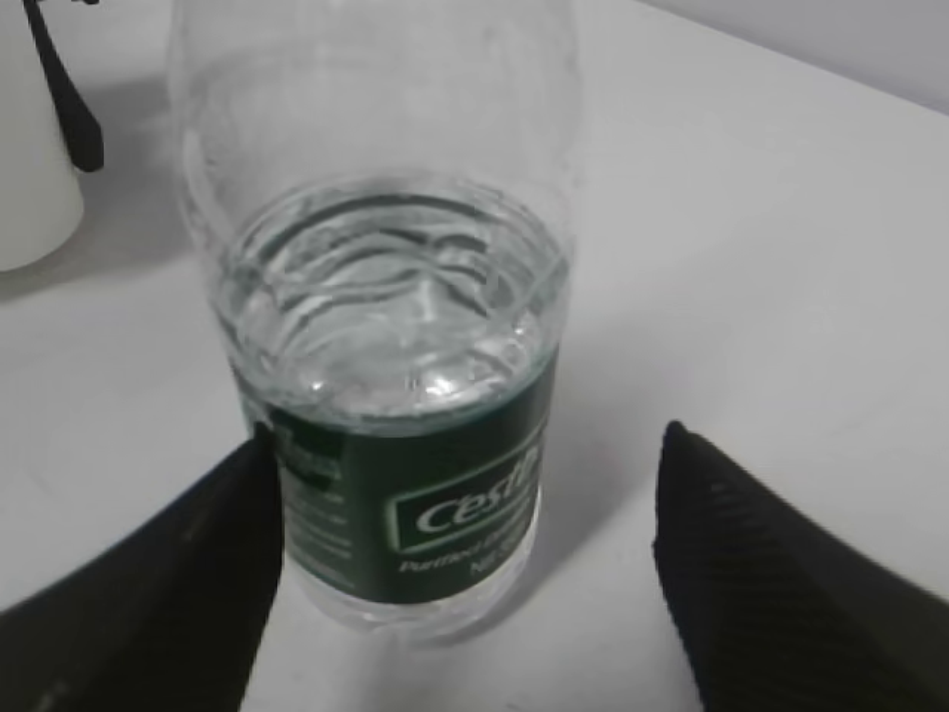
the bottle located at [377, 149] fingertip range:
9 in
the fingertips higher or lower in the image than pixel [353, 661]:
higher
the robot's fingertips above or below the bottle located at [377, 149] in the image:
below
